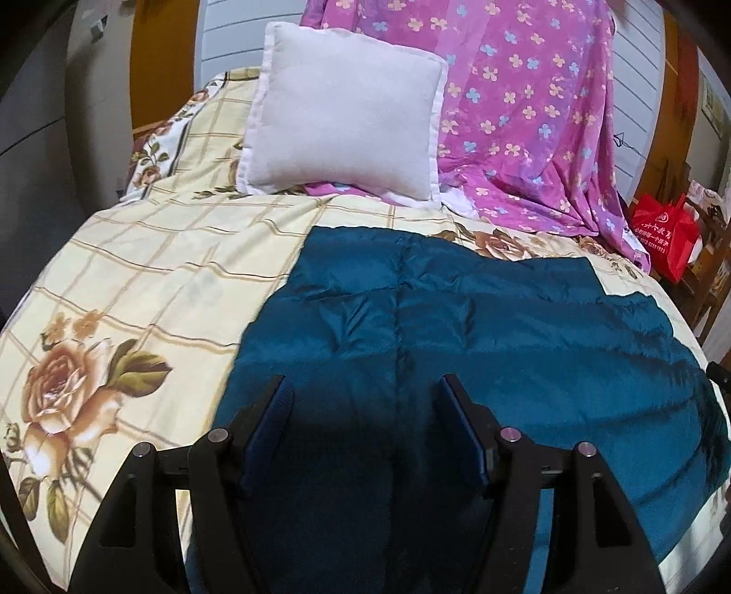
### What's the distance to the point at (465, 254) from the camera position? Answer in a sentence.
The z-distance from the camera to the point at (465, 254) is 8.7 inches.

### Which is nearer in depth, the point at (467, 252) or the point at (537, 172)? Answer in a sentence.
In the comparison between the point at (467, 252) and the point at (537, 172), the closer to the camera is the point at (467, 252).

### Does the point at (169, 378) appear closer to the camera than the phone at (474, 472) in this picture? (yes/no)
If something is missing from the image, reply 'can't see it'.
can't see it

